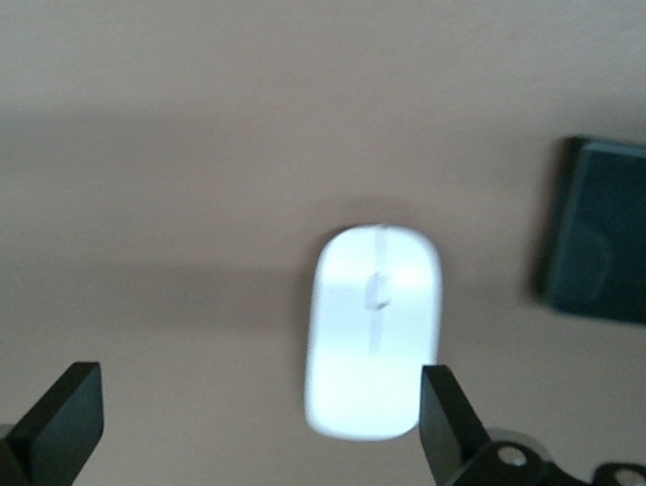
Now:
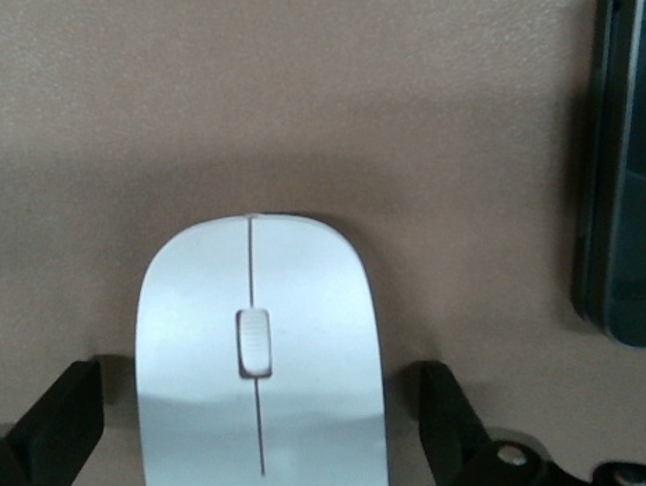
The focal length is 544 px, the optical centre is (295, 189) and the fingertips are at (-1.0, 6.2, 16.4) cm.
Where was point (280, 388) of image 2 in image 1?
[391, 312]
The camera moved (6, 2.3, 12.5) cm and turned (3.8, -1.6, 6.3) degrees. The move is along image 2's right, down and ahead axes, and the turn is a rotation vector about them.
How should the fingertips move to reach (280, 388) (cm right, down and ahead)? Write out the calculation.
Match in image 1: (391, 312)
Lens distortion: small
With the camera's turn undone = (391, 312) rotated by (-3.8, 1.6, -6.3) degrees = (424, 339)
Disparity in x = 424 - 280 = 144 px
Pixels from centre = 424 - 295 = 129 px
Depth = (focal length * move right - pixels from centre * move ahead) / disparity = (544 * 6 - 129 * 12.5) / 144 = (3264 - 1612.5) / 144 = 1651.5 / 144 = 11.5 cm
Right of the camera = (x - centre x) * depth / focal length = (280 - 295) * 11.5 / 544 = -0.3 cm
Down from the camera = (y - centre y) * depth / focal length = (388 - 189) * 11.5 / 544 = 4.2 cm
From the fingertips = (right, down, depth) - fingertips = (-0.3, 4.2, 11.5) - (-1.0, 6.2, 16.4) = (0.7, -2.0, -4.9) cm
Between the fingers? no
